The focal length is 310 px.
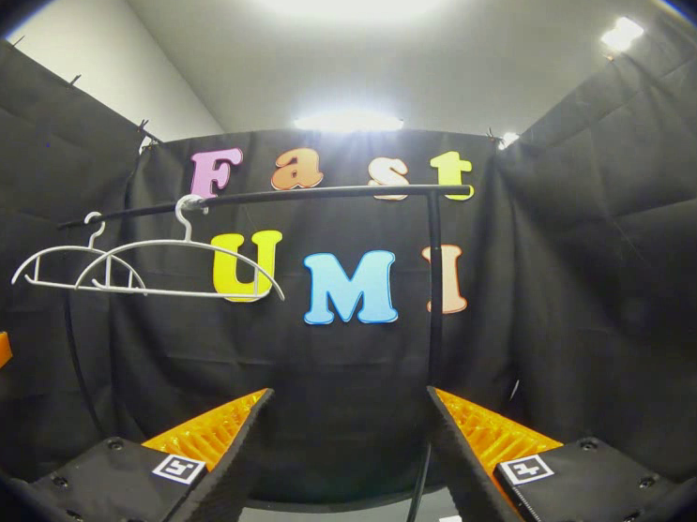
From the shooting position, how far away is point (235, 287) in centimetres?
104.4

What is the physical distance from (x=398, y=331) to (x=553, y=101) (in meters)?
2.807

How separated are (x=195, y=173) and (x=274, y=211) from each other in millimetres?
478

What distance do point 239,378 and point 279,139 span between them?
1.165 m

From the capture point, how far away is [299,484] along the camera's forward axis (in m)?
0.850

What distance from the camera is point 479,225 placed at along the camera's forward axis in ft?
3.632

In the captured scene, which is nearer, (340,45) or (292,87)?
(340,45)

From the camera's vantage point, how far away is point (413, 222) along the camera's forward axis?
1125 millimetres

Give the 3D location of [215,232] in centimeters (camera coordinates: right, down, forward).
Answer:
(-53.9, -13.1, 113.2)

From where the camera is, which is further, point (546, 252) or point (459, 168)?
point (459, 168)

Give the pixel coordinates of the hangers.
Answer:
[144,264]

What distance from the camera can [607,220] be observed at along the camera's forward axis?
0.568 metres

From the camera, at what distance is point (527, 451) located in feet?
0.237

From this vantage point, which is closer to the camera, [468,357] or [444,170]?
[468,357]

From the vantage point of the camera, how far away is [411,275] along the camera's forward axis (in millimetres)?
1061

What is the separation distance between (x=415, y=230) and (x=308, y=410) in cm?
84.7

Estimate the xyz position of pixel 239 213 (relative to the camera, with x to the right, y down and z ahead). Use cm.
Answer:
(-44.5, -22.3, 116.2)

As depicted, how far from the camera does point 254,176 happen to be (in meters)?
1.219
